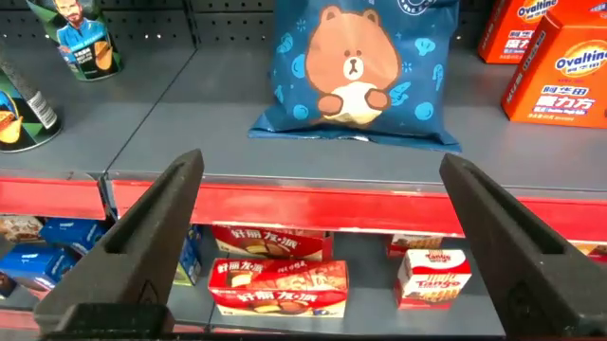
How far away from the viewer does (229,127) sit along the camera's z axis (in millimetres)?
339

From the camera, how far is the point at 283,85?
0.288 metres

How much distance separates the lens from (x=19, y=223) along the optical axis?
24.43 inches

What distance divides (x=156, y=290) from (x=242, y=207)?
0.674 feet

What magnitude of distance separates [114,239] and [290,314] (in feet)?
1.823

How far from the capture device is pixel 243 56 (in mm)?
468

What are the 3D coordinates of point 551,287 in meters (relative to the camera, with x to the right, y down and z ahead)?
(0.054, 0.026, 0.068)

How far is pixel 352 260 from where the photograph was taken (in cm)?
64.6

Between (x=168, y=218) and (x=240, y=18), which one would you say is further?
(x=240, y=18)

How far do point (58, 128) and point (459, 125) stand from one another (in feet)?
1.451

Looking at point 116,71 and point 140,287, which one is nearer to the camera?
point 140,287

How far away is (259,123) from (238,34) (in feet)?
0.761

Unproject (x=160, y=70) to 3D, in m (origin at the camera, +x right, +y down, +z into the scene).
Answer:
(-0.207, -0.145, 0.450)

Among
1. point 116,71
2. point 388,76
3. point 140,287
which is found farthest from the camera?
point 116,71

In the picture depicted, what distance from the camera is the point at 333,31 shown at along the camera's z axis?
0.836 feet

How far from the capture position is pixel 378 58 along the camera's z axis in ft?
0.852

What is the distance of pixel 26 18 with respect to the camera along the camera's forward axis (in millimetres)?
496

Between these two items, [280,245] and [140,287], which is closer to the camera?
[140,287]

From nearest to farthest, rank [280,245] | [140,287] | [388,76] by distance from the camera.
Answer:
[140,287], [388,76], [280,245]

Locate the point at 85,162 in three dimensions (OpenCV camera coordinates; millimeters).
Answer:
(-221, -8, 314)

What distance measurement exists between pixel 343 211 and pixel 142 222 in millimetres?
208

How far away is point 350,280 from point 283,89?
1.504ft

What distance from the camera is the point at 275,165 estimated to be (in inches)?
11.47
